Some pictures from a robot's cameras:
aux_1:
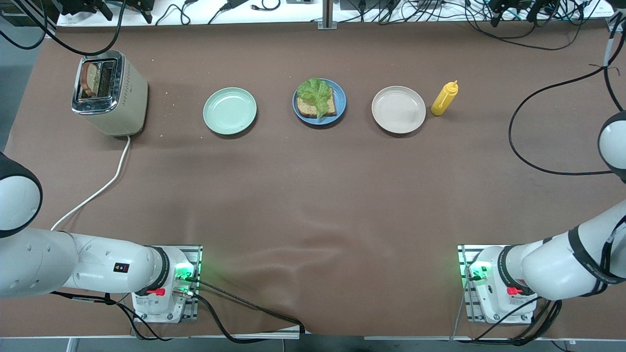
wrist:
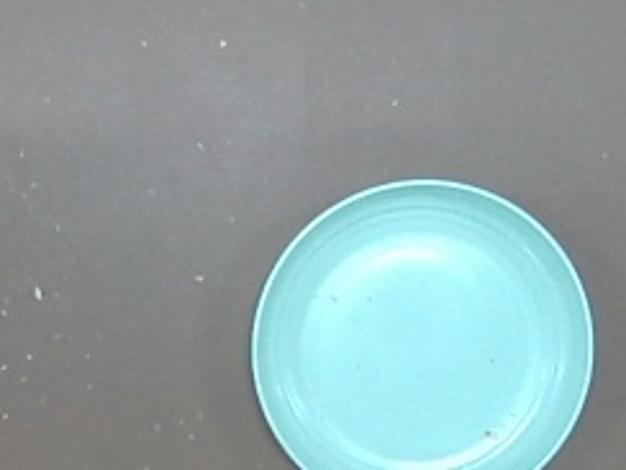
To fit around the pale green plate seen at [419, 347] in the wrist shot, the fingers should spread 20.1 centimeters.
